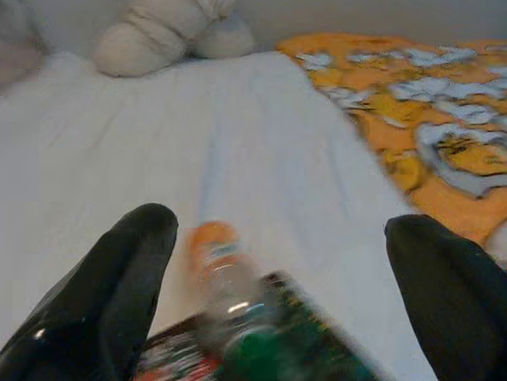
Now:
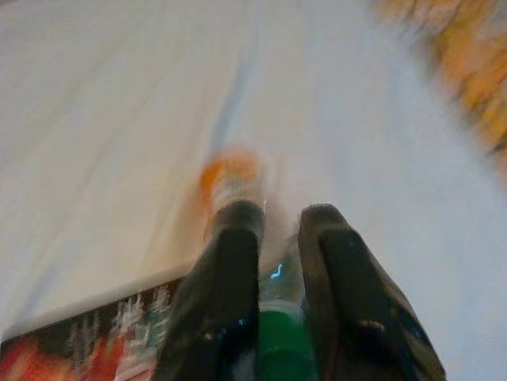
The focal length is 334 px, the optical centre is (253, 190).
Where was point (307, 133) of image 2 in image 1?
[268, 194]
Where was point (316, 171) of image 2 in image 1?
[280, 224]
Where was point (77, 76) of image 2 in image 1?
[59, 164]
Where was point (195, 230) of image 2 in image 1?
[192, 283]
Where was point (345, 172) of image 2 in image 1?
[302, 222]
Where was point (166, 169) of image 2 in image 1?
hidden
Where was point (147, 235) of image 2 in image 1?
hidden
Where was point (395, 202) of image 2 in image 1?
[344, 240]
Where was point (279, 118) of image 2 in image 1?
[243, 185]
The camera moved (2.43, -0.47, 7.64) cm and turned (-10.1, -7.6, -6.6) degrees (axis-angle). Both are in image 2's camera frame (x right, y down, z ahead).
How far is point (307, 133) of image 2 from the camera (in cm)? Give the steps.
In image 1: (268, 194)
Lens distortion: small
With the camera's turn undone = (268, 194) rotated by (10.1, 7.6, 6.6) degrees = (316, 139)
Parallax in x = 316 - 307 = 9 px, too small to triangulate
Depth ≈ 36.6 cm
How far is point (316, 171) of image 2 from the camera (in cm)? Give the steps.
In image 1: (280, 224)
Lens distortion: small
With the camera's turn undone = (280, 224) rotated by (10.1, 7.6, 6.6) degrees = (324, 171)
Parallax in x = 324 - 316 = 8 px, too small to triangulate
Depth ≈ 32.3 cm
